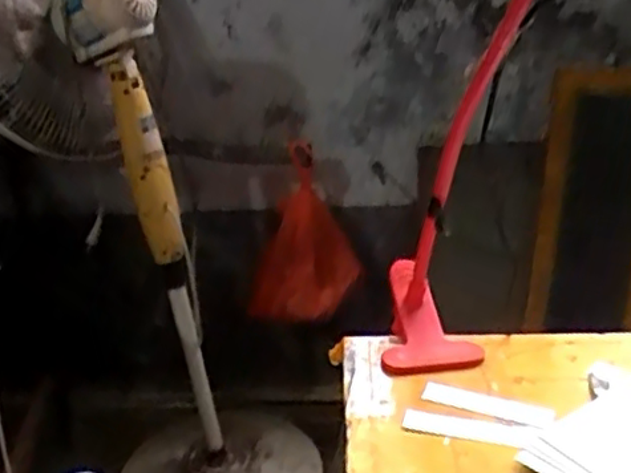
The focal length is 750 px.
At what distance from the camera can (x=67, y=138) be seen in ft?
3.768

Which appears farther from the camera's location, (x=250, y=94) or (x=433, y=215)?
(x=250, y=94)

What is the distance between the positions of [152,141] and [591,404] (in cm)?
88.1

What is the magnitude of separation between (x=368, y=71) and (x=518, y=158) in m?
0.339

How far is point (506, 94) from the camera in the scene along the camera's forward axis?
1355 mm

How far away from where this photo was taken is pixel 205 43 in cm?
144.8

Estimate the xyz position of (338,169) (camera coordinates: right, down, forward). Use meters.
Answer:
(0.045, -0.134, 1.511)

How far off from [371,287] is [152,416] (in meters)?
0.556

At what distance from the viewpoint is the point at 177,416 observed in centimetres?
162.9

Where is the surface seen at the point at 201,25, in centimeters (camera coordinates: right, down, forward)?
(-21.9, -40.4, 144.5)

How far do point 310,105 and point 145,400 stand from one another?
2.397ft

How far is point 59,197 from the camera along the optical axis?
150.2 centimetres

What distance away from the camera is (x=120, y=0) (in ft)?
3.718

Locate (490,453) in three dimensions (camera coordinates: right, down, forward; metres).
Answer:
(0.106, 0.131, 0.457)

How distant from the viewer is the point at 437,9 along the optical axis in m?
1.429

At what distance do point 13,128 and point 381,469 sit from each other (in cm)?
91.8

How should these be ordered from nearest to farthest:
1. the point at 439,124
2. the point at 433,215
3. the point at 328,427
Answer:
the point at 433,215 < the point at 439,124 < the point at 328,427

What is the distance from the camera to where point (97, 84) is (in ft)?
3.865

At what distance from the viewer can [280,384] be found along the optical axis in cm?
164.1

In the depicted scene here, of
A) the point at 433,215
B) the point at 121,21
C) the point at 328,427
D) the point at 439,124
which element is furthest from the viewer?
the point at 328,427

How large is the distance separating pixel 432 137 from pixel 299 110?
0.887ft

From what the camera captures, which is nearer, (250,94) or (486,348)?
(486,348)

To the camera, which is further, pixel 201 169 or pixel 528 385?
pixel 201 169
